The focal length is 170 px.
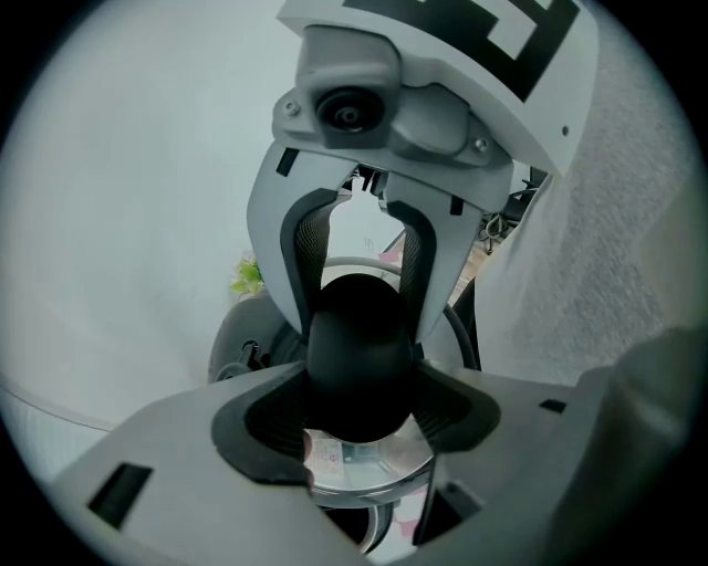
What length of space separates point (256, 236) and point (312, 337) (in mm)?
69

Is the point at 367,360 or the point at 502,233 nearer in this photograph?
the point at 367,360

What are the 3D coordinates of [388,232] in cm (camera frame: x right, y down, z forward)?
(28.7, -40.7, 139.2)

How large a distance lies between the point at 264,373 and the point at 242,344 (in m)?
0.055

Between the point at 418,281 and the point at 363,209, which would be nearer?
the point at 418,281

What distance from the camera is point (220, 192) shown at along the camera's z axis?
1.285 ft

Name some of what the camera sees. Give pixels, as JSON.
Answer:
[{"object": "steel lid", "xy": [371, 470]}]

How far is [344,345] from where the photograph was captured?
0.082m

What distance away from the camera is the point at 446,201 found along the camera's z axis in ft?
0.242

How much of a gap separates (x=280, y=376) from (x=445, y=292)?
0.334 feet

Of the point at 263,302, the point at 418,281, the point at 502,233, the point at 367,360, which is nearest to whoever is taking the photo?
the point at 367,360

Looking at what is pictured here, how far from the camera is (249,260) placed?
0.390m

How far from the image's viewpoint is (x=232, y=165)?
0.376 m

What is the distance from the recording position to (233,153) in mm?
358

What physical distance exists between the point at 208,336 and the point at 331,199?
31.72 inches

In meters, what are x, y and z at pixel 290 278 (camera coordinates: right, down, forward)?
(-0.040, -0.001, 0.099)

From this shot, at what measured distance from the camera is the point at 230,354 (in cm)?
9.5

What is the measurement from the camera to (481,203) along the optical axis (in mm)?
69
